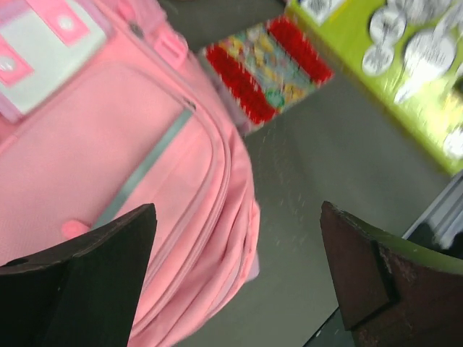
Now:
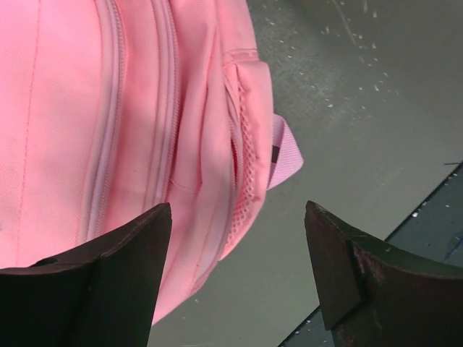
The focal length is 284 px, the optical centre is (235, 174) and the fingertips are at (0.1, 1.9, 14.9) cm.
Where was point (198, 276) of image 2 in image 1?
[211, 309]
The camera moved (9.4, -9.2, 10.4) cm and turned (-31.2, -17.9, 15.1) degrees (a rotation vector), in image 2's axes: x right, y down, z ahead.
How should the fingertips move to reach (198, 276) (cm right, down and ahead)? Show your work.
In image 1: (211, 309)
Lens distortion: small
Corrected for the turn = (211, 309) rotated by (31.2, 17.9, -15.1) degrees = (314, 137)
Disparity in y = 137 - 276 = -139 px
Pixels from centre = 137 - 174 = -37 px
Depth = (focal length · move down - pixels from centre · move ahead) / disparity = (284 · (-9.2) - (-37) · 10.4) / (-139) = (-2612.8 - (-384.8)) / (-139) = -2228 / (-139) = 16.0 cm
Right of the camera = (x - centre x) · depth / focal length = (198 - 235) · 16.0 / 284 = -2.1 cm
Down from the camera = (y - centre y) · depth / focal length = (276 - 174) · 16.0 / 284 = 5.7 cm
From the fingertips = (right, down, depth) - fingertips = (-2.1, 5.7, 16.0) - (0.1, 1.9, 14.9) = (-2.2, 3.8, 1.1) cm
Would the fingertips close on that exact spot? no
